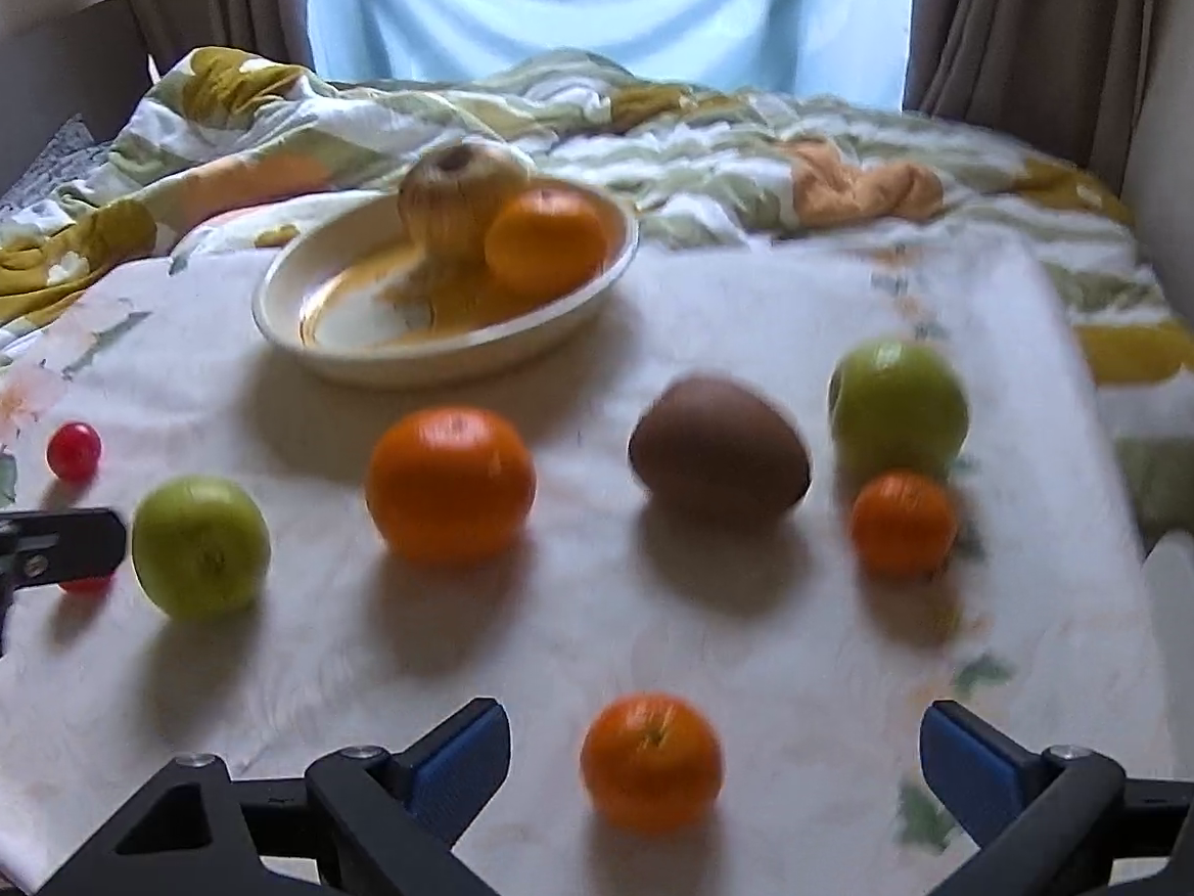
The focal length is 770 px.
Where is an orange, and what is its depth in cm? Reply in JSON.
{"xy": [452, 475], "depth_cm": 23.1}
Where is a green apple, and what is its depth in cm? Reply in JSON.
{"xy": [201, 549], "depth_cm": 20.8}
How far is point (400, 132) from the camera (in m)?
0.88
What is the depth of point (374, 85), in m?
1.20
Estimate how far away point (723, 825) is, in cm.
19.8
